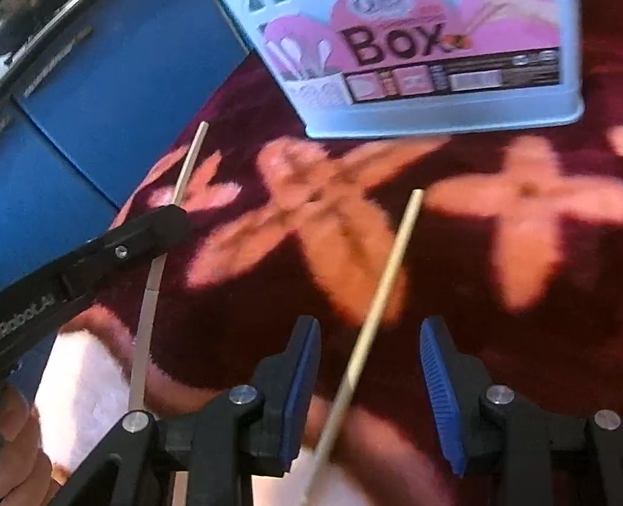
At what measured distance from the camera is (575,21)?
11.7 cm

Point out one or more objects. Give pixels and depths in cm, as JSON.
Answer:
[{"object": "box", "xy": [416, 38], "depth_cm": 15.5}]

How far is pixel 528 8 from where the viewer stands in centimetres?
11.8

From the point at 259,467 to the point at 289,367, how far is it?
30mm

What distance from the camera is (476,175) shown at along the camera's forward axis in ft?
0.538

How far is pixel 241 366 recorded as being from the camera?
0.545 ft

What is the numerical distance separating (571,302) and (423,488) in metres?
0.086

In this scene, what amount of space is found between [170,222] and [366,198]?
10.0 cm

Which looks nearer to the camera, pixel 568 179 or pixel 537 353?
pixel 537 353

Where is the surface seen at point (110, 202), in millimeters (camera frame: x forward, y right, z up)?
(623, -387, 89)

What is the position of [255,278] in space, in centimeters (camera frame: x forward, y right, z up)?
(19.3, -3.0, -1.3)

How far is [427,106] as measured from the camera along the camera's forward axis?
0.628 feet

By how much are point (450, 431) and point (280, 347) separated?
10.0cm

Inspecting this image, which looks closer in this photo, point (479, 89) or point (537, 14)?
point (537, 14)

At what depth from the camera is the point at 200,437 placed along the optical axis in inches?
2.72

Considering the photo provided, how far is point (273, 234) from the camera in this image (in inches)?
8.12

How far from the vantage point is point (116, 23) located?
0.465 metres

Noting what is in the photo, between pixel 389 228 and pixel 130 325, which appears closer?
pixel 389 228
